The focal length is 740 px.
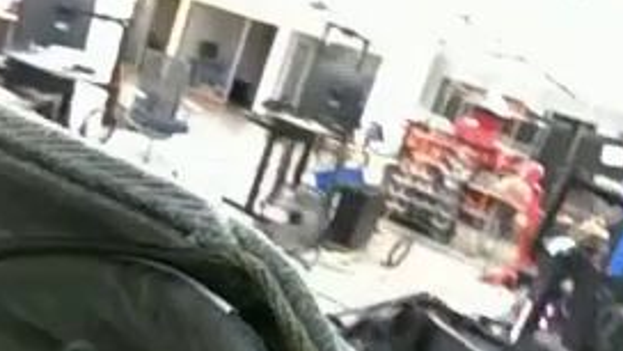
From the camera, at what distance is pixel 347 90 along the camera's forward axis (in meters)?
4.935

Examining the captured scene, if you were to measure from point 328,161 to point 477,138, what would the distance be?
95.3cm

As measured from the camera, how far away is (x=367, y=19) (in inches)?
192.33

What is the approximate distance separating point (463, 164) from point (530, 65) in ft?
2.342

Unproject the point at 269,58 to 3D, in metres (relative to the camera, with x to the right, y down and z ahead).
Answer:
(-0.290, -0.738, 4.872)

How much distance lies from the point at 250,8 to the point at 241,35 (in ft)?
0.577

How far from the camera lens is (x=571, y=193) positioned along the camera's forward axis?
2.886 m

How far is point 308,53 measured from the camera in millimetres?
4891

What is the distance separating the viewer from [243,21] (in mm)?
4831

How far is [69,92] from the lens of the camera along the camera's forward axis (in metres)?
3.875

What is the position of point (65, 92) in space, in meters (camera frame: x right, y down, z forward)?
(-1.308, -0.439, 3.867)

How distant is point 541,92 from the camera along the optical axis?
194.43 inches

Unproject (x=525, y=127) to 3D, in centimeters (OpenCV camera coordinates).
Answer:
(132.5, -28.7, 495.5)

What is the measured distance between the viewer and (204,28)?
480.9 cm

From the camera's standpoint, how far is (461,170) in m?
5.014

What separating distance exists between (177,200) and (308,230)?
16.336 ft
